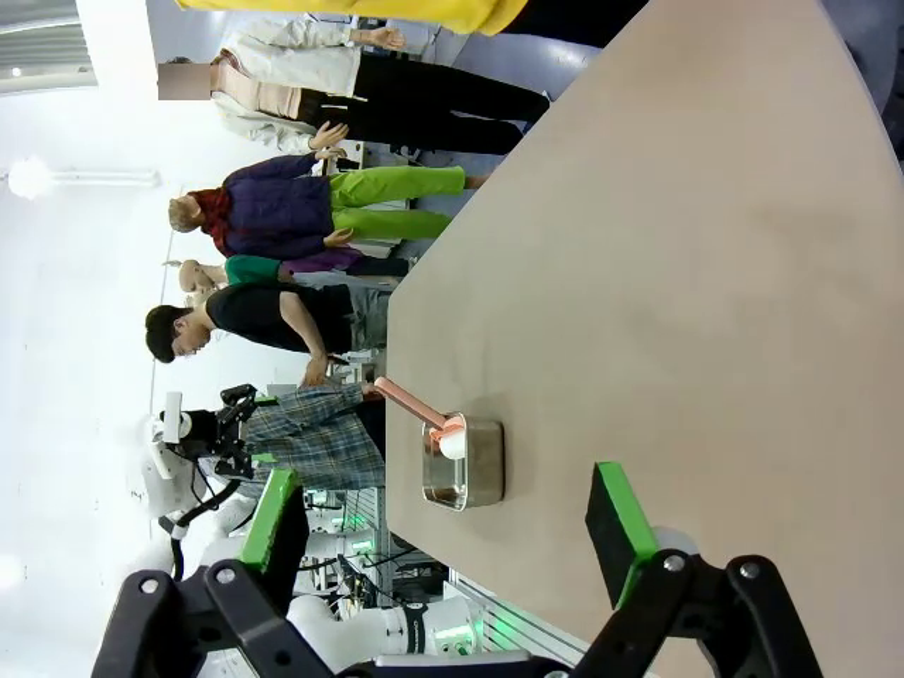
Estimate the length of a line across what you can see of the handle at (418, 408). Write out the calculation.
True size ≈ 10.7 cm
Opposite edges: (376, 380), (443, 424)
Size in pixels = √((443 − 376)² + (424 − 380)²) = 80 px
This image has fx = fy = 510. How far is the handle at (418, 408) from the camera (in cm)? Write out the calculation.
Depth = focal length × true size ÷ size in pixels = 510 × 10.7 ÷ 80 = 68.2 cm
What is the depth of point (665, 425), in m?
0.377
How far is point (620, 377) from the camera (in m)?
0.435
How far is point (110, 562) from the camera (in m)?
3.910
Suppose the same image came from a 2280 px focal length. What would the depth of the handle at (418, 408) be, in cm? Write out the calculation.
Depth = focal length × true size ÷ size in pixels = 2280 × 10.7 ÷ 80 = 304.9 cm
